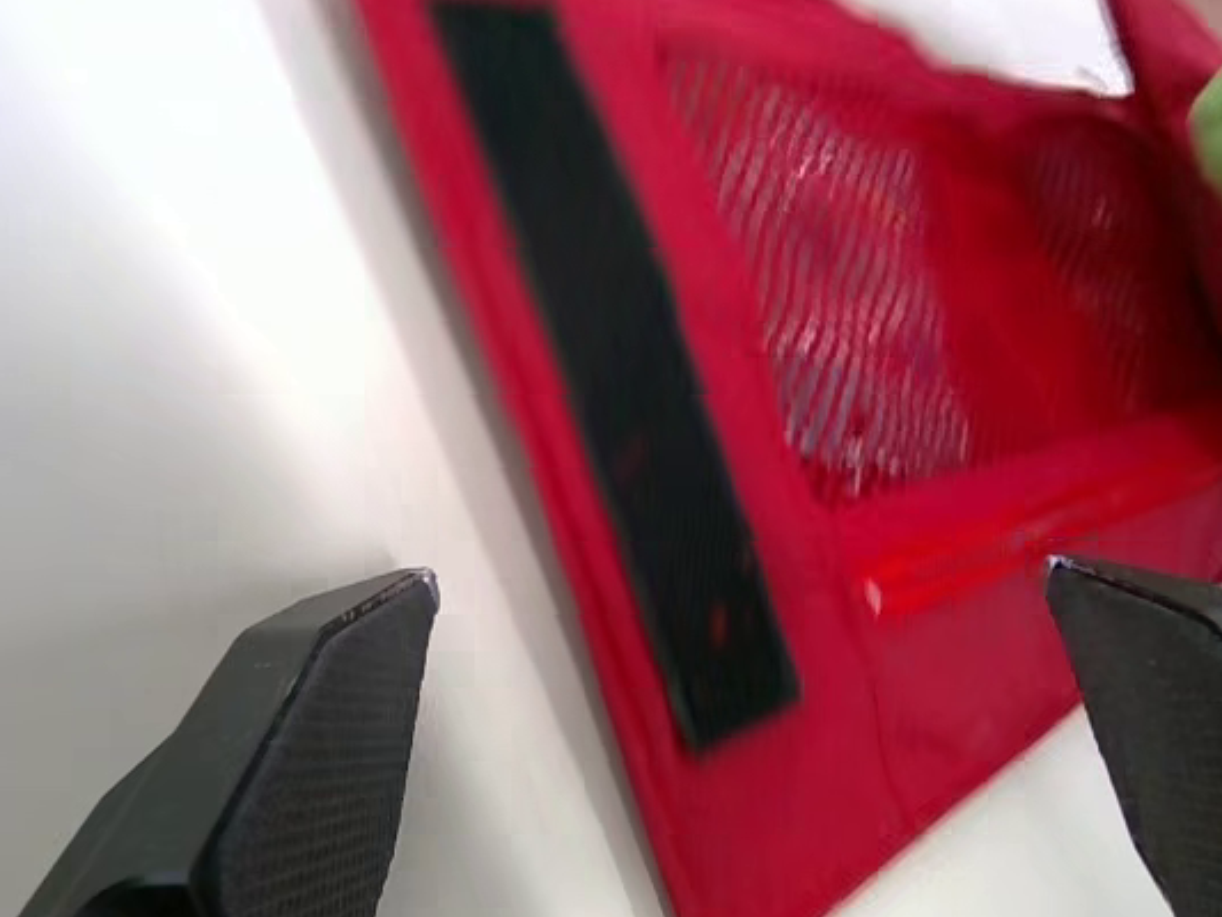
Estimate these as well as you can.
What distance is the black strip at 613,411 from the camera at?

About 118 mm.

